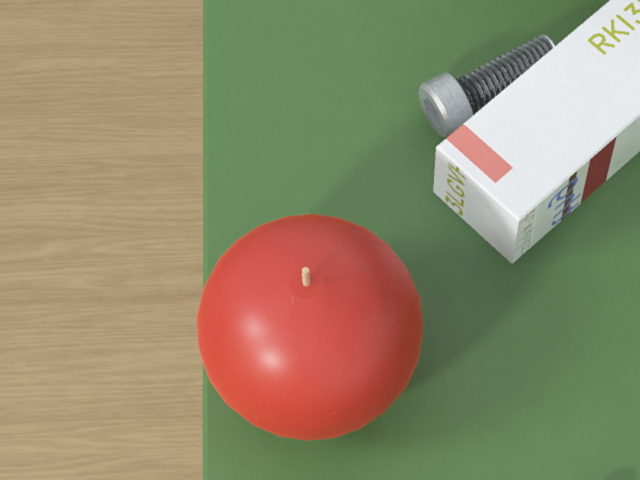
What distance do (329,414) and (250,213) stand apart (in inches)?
4.72

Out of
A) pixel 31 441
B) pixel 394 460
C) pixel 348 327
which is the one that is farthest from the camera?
pixel 31 441

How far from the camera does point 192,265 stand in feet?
4.80

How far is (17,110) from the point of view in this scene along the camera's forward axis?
5.022 feet

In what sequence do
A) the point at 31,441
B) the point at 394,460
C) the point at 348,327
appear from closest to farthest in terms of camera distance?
the point at 348,327, the point at 394,460, the point at 31,441

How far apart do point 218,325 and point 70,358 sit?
811 millimetres

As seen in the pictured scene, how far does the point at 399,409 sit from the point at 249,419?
0.07m

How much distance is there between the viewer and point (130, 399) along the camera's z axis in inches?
55.63

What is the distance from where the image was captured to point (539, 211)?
0.69m

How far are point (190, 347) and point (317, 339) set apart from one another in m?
0.82

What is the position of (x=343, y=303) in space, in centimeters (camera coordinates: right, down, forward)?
(0.8, 2.2, 62.7)

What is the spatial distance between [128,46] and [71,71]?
0.05 meters

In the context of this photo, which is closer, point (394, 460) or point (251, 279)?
point (251, 279)

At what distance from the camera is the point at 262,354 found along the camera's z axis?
2.055ft

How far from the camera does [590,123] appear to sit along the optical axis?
27.40 inches

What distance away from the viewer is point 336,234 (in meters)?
0.64

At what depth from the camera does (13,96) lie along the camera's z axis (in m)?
1.54

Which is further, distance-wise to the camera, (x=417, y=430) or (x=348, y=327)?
(x=417, y=430)

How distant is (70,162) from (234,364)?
898mm

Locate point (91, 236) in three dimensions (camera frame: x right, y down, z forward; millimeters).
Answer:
(-185, -3, 1476)

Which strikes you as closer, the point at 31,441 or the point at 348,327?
the point at 348,327

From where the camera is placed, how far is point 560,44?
2.336 ft

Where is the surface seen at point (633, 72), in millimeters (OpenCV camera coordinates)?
(122, -65, 705)
